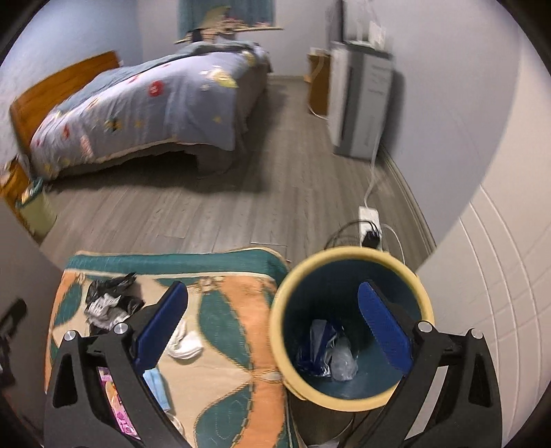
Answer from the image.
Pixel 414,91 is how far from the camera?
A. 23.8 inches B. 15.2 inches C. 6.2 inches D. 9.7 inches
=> A
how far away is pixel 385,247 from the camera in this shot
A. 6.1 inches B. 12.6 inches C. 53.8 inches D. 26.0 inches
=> D
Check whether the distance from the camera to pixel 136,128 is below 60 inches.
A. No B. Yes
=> B
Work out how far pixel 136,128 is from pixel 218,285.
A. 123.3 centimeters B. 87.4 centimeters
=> B
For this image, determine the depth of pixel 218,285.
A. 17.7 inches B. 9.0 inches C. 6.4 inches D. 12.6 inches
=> D
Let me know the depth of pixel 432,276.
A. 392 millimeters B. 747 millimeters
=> A
